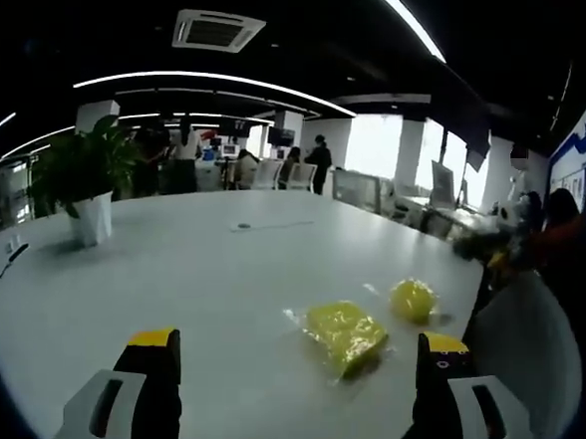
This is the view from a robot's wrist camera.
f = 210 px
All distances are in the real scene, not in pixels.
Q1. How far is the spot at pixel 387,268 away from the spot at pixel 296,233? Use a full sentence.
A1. The straight-line distance between the spot at pixel 387,268 and the spot at pixel 296,233 is 10.6 inches.

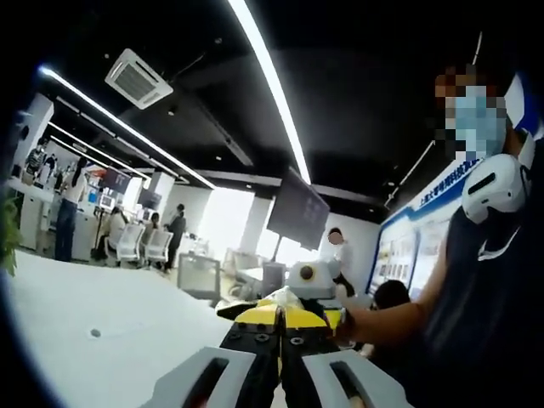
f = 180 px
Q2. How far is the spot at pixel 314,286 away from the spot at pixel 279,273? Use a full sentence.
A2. The straight-line distance between the spot at pixel 314,286 and the spot at pixel 279,273 is 35.8 inches.

